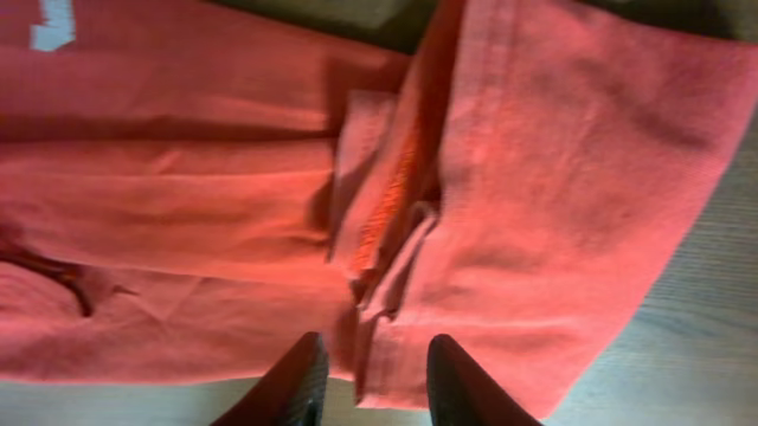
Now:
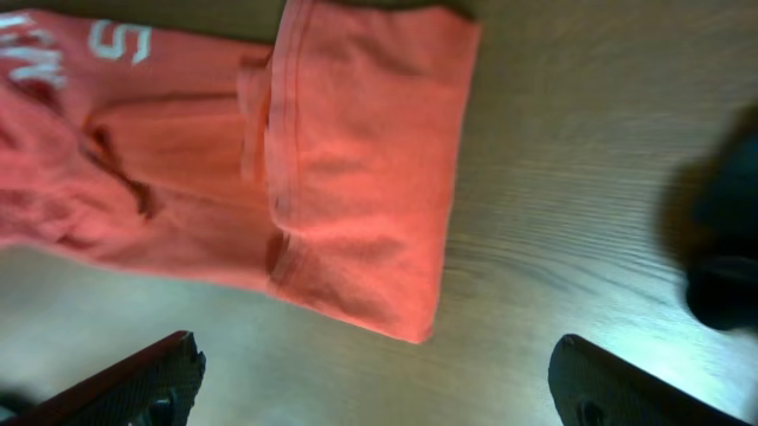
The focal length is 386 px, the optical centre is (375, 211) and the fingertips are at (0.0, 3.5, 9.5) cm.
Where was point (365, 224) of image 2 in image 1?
[524, 322]
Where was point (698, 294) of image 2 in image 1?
out of view
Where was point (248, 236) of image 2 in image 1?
[300, 322]
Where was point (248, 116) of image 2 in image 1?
[365, 180]
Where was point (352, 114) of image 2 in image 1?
[574, 197]
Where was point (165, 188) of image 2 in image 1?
[128, 269]
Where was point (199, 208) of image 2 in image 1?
[202, 291]
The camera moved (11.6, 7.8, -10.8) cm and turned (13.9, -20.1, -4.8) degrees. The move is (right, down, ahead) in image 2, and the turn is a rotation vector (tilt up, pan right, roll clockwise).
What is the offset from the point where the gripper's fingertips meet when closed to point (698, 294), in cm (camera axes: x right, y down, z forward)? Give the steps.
Match in image 1: out of view, so can't triangulate
Estimated depth: about 18.0 cm
Right of the camera: about 15.3 cm
Down from the camera: about 3.9 cm
Offset = (right, down, depth) - fingertips = (15.3, 3.9, 18.0) - (0.0, 3.5, 9.5) = (15.3, 0.4, 8.5) cm
Between the fingers? no
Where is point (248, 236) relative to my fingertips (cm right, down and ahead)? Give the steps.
Match in image 1: (300, 322)
Lens distortion: small
With the camera's turn undone = (300, 322) rotated by (-13.9, 20.1, 4.8) degrees = (423, 430)
Parallax in y = 430 - 236 = 194 px
Pixels from centre = 430 - 211 = 219 px
Depth = (focal length * move down - pixels from centre * move ahead) / parallax = (386 * 7.8 - 219 * (-10.8)) / 194 = (3010.8 - (-2365.2)) / 194 = 5376 / 194 = 27.7 cm
Right of the camera = (x - centre x) * depth / focal length = (248 - 375) * 27.7 / 386 = -9.1 cm
Down from the camera = (y - centre y) * depth / focal length = (236 - 211) * 27.7 / 386 = 1.8 cm
Offset = (right, down, depth) - fingertips = (-9.1, 1.8, 27.7) - (0.0, 3.5, 9.5) = (-9.1, -1.7, 18.2) cm
Between the fingers? no
